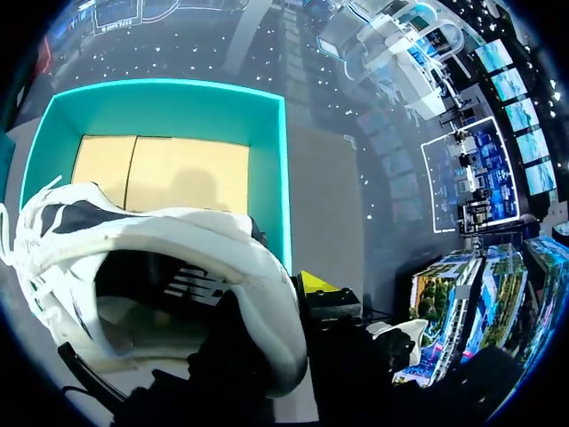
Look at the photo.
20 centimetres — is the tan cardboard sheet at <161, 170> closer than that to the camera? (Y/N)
N

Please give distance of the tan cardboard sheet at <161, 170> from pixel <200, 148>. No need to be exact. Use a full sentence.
The straight-line distance between the tan cardboard sheet at <161, 170> and pixel <200, 148> is 8 centimetres.

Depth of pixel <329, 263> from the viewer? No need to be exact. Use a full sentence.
The scene depth at pixel <329, 263> is 37 centimetres.

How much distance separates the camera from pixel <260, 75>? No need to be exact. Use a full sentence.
The depth of pixel <260, 75> is 38 centimetres.

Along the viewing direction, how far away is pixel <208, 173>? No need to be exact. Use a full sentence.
The camera sees pixel <208, 173> at a depth of 29 centimetres.

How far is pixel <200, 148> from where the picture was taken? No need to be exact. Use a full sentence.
In this image, the depth of pixel <200, 148> is roughly 29 centimetres.

